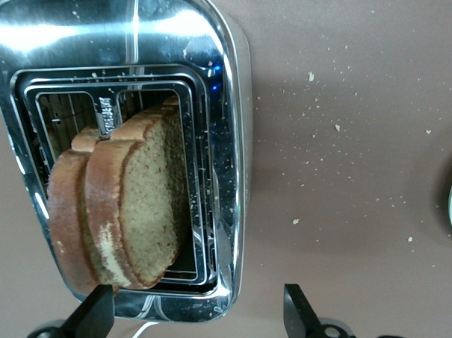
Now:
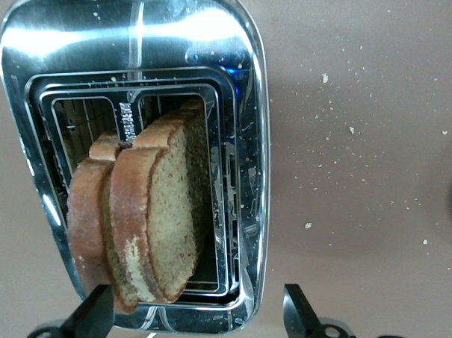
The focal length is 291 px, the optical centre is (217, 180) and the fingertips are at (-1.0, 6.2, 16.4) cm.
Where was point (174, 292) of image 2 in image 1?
[151, 278]
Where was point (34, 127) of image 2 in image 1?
[20, 119]
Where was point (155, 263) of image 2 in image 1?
[129, 249]
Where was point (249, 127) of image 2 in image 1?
[221, 122]
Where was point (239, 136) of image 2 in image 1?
[211, 131]
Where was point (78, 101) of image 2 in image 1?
[63, 95]
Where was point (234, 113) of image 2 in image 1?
[206, 109]
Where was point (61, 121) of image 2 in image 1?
[46, 114]
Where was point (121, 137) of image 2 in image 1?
[101, 130]
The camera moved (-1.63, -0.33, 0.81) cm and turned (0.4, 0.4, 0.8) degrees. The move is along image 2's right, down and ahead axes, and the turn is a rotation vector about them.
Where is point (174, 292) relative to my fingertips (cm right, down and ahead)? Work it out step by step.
Same point in image 1: (151, 278)
Lens distortion: small
With the camera's turn undone = (151, 278) rotated by (-0.4, -0.4, -0.8) degrees = (150, 281)
Shift in x = 150 - 174 = -24 px
Pixels from centre = 150 - 217 = -67 px
Depth = (focal length * move right - pixels from centre * move ahead) / shift = (291 * (-1.63) - (-67) * 0.81) / (-24) = (-474.33 - (-54.27)) / (-24) = -420.06 / (-24) = 17.5 cm
Right of the camera = (x - centre x) * depth / focal length = (174 - 217) * 17.5 / 291 = -2.6 cm
Down from the camera = (y - centre y) * depth / focal length = (292 - 180) * 17.5 / 291 = 6.7 cm
Offset = (right, down, depth) - fingertips = (-2.6, 6.7, 17.5) - (-1.0, 6.2, 16.4) = (-1.6, 0.5, 1.1) cm
Would closing now pinch that exact spot? maybe
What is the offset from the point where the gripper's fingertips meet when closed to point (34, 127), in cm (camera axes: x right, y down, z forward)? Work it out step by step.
Same point in image 1: (20, 119)
Lens distortion: small
With the camera's turn undone = (20, 119) rotated by (-0.4, -0.4, -0.8) degrees = (16, 124)
Shift in x = 16 - 34 = -18 px
Pixels from centre = 16 - 217 = -201 px
Depth = (focal length * move right - pixels from centre * move ahead) / shift = (291 * (-1.63) - (-201) * 0.81) / (-18) = (-474.33 - (-162.81)) / (-18) = -311.52 / (-18) = 17.3 cm
Right of the camera = (x - centre x) * depth / focal length = (34 - 217) * 17.3 / 291 = -10.9 cm
Down from the camera = (y - centre y) * depth / focal length = (127 - 180) * 17.3 / 291 = -3.2 cm
Offset = (right, down, depth) - fingertips = (-10.9, -3.2, 17.3) - (-1.0, 6.2, 16.4) = (-9.9, -9.4, 0.9) cm
Would closing now pinch that exact spot? no
